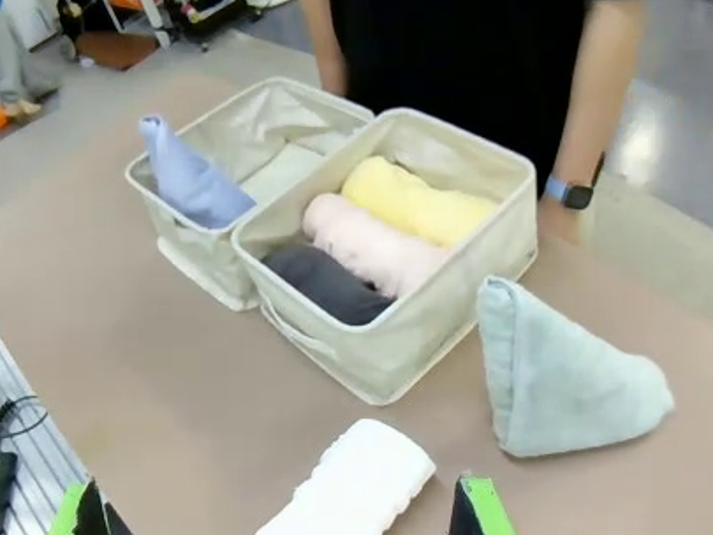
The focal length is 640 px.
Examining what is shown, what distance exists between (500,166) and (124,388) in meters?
0.518

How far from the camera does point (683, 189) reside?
197.1cm

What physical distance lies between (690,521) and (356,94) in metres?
0.720

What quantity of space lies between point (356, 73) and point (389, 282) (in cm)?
36.4

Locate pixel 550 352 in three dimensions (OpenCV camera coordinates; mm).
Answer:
(161, 68, 510)

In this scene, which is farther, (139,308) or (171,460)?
(139,308)

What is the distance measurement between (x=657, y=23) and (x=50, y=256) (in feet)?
9.244

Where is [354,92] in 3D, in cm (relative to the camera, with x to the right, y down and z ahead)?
(0.1, -26.3, 93.8)

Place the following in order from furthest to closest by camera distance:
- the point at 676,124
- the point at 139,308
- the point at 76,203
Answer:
the point at 676,124, the point at 76,203, the point at 139,308

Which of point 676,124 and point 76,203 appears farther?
point 676,124

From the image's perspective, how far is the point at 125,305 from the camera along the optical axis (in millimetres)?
827

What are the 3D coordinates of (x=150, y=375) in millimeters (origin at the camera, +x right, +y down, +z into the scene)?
(-250, 131, 744)

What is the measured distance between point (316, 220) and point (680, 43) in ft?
8.328

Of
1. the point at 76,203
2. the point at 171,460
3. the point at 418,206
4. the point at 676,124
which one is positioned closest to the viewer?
the point at 171,460

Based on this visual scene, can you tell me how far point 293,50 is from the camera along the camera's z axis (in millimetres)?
2904

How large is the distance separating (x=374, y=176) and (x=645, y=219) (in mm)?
1470

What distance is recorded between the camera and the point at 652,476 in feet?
1.842

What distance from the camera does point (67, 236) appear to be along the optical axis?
95.2 centimetres

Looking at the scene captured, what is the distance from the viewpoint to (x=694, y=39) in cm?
253.0

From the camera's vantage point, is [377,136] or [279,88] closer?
[377,136]

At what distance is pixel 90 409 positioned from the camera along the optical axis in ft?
2.382

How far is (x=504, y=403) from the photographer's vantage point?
55.4cm

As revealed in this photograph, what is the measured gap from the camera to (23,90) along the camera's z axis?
303.6 cm
